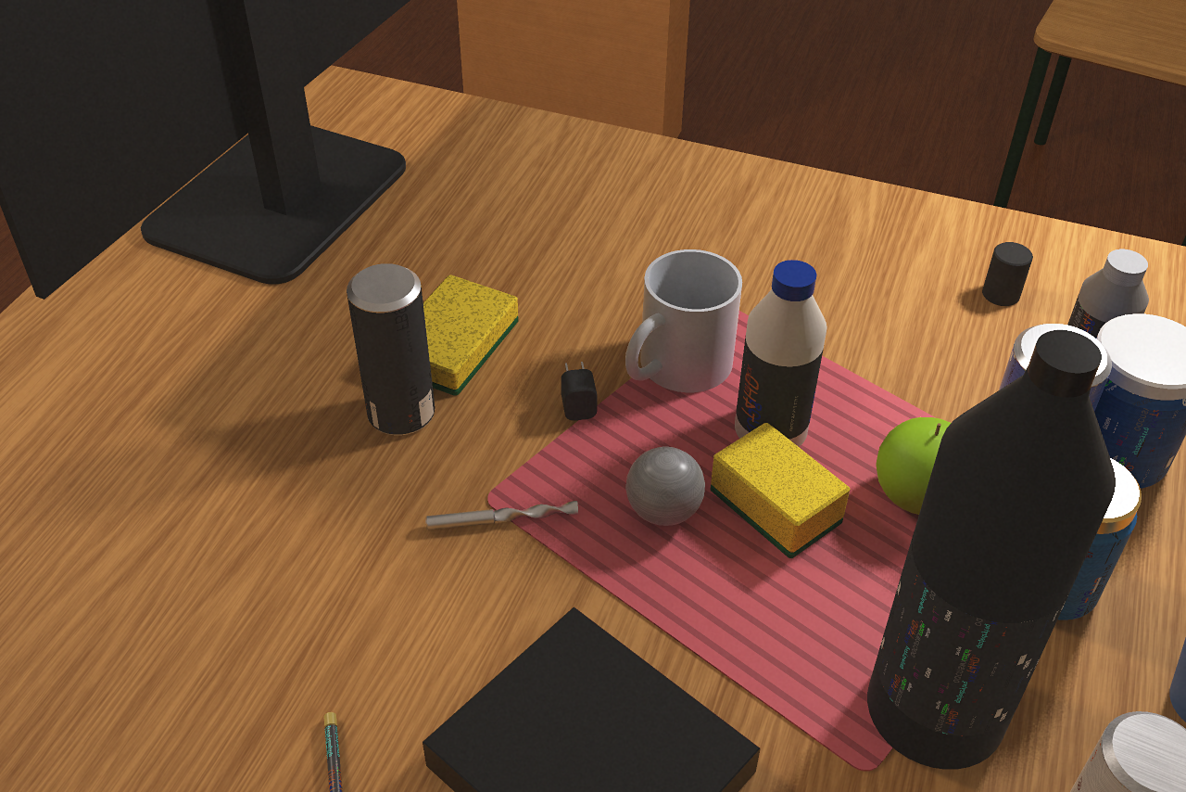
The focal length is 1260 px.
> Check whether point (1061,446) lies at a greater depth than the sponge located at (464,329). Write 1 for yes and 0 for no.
0
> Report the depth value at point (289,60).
109.3 cm
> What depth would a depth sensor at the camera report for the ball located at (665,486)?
87.6 cm
